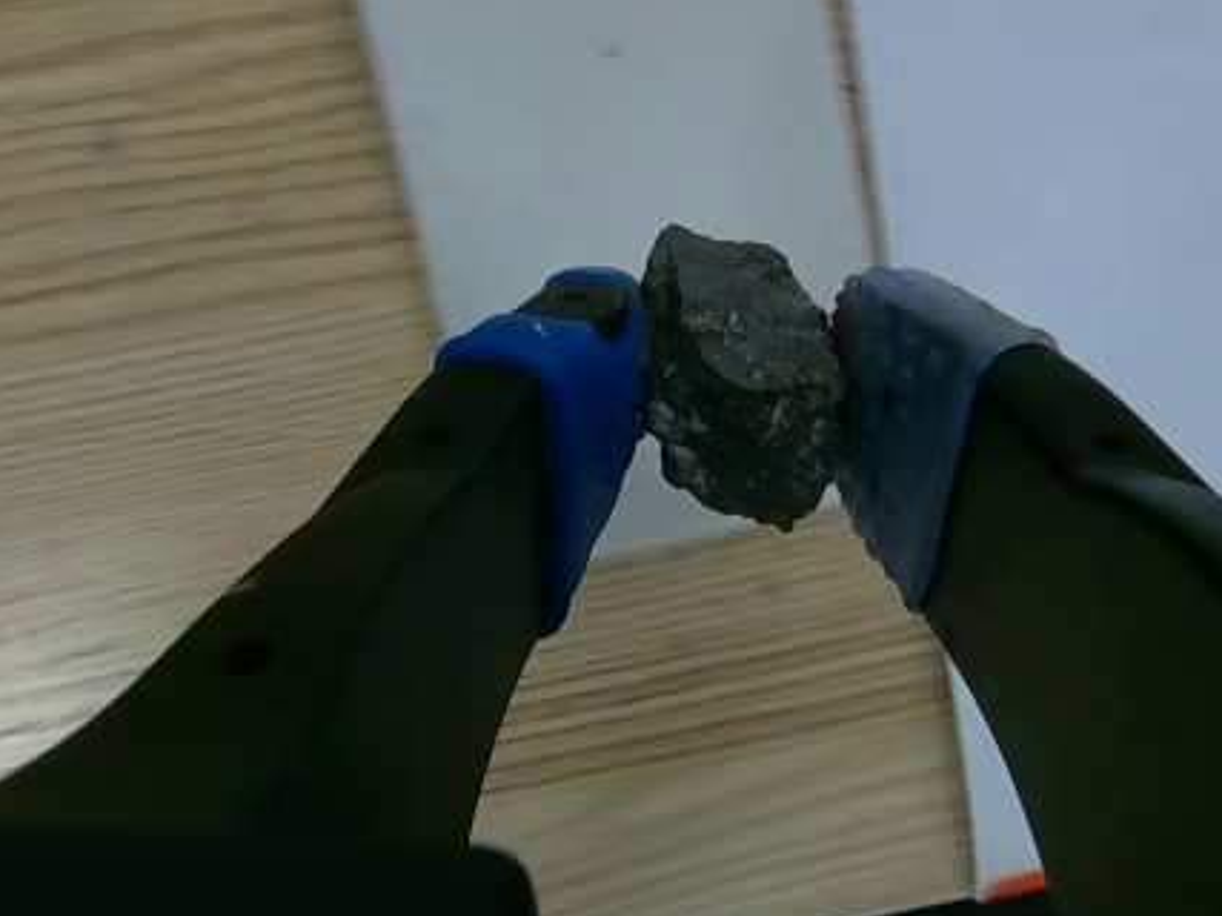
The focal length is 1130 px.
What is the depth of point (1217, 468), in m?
0.18
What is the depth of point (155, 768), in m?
0.07
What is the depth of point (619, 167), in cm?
16.4
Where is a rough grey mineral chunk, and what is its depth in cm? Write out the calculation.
Location: (742, 373)
Edge pixels: (740, 245), (747, 514)
Size in the image = sqrt((747 - 740)^2 + (514 - 245)^2) = 269 px
True size ≈ 3.3 cm
Depth = focal length * true size / size in the image = 1130 * 3.3 / 269 = 13.9 cm
